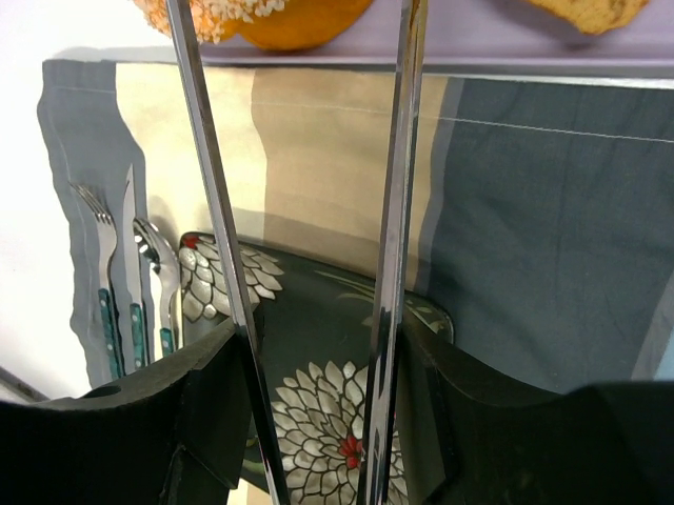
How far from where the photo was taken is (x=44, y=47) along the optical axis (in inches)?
12.76

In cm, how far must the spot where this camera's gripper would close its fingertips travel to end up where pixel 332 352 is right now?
12.3

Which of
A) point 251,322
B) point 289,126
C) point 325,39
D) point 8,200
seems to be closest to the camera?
point 251,322

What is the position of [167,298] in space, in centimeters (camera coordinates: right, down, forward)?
(-13.7, 3.4, 33.2)

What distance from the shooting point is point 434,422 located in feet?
0.23

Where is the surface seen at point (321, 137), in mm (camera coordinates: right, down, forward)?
(-9, -64, 225)

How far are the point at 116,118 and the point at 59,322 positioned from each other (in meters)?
0.26

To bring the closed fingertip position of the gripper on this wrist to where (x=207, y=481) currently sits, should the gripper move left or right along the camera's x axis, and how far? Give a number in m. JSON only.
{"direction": "left", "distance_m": 0.021}

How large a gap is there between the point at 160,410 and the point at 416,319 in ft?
0.25

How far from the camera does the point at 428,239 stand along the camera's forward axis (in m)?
0.21

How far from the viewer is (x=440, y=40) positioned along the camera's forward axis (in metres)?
0.19

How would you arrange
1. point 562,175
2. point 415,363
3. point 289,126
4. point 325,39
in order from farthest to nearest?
point 289,126 > point 325,39 > point 562,175 > point 415,363

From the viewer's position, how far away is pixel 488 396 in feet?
0.22

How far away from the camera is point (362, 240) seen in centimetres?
23.6

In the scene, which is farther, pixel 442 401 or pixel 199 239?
pixel 199 239

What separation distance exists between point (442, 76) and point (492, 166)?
0.154ft

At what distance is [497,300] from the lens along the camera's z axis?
207mm

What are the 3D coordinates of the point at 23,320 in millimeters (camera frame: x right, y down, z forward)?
(-364, 75, 475)

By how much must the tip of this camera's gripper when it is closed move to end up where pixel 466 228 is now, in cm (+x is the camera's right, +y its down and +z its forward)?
(6.7, -3.2, 5.5)

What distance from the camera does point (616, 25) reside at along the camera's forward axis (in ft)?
0.47

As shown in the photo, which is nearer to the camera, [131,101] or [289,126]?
[289,126]

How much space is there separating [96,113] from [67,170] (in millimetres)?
75

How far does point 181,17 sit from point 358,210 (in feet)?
0.47

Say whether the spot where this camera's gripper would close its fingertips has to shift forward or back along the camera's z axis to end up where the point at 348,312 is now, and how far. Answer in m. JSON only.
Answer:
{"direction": "forward", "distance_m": 0.096}

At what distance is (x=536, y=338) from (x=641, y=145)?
9.6 cm

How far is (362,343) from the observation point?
0.25m

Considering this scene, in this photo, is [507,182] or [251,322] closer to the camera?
[251,322]
